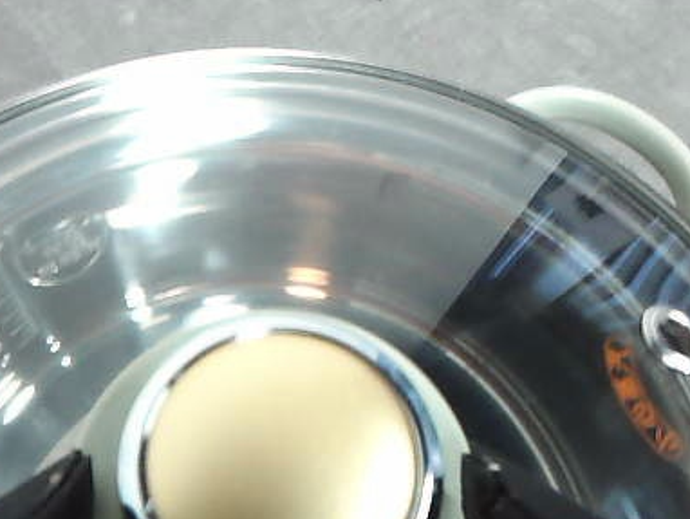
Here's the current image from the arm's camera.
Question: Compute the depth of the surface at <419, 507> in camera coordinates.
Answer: Around 4.5 in

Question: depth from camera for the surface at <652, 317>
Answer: Around 8.0 in

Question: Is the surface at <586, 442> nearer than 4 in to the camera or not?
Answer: No

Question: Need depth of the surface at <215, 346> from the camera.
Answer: Around 4.8 in

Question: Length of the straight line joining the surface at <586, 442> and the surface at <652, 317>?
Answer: Around 1.7 in

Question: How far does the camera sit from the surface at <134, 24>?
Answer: Around 15.5 in

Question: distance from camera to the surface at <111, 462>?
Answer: Around 4.9 in

